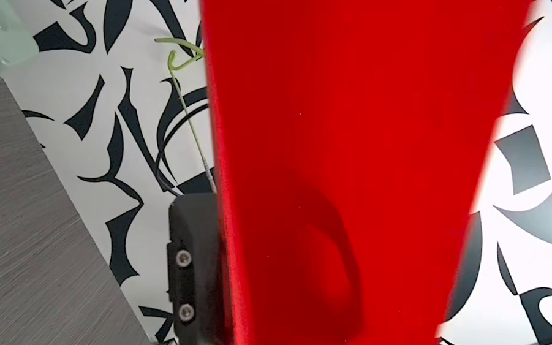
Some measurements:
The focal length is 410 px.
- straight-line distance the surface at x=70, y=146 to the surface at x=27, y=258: 259 millimeters
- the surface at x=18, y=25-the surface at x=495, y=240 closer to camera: The surface at x=18, y=25
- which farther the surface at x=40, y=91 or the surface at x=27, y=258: The surface at x=40, y=91
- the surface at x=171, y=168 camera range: 743 millimeters
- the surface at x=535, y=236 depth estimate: 741 millimeters
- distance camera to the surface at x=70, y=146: 740 millimeters
